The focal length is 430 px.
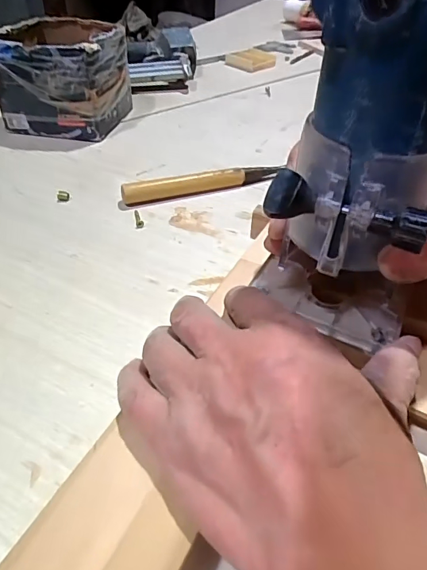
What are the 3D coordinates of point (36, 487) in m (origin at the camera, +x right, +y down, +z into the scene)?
(-0.094, 0.107, 0.230)

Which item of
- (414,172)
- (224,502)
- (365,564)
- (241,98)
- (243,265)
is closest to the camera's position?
(365,564)

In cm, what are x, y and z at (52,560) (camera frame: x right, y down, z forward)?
(-6.2, 10.5, 16.8)

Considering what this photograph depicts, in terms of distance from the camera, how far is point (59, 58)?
0.48m

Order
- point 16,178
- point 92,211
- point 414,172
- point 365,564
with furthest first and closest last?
point 16,178
point 92,211
point 414,172
point 365,564

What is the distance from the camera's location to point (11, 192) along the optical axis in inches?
17.84

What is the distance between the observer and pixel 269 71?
77.4cm

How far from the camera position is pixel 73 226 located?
40.8 centimetres

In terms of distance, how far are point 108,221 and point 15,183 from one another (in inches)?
5.32

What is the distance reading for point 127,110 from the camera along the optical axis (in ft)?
2.00

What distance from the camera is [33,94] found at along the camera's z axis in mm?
510

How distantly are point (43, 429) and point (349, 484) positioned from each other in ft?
0.59

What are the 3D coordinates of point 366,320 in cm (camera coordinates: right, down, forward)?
(8.8, 2.0, 25.3)

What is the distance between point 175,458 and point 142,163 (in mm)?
391

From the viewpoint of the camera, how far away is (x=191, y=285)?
1.154ft

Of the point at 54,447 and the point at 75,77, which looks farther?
the point at 75,77

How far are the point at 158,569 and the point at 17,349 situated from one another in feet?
0.61

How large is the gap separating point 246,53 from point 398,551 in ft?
2.80

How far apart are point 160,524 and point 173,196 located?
327 millimetres

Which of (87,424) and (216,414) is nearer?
(216,414)

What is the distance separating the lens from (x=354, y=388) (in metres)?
0.17

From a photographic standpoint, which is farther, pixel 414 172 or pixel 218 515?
pixel 414 172

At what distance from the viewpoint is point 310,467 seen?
154 millimetres
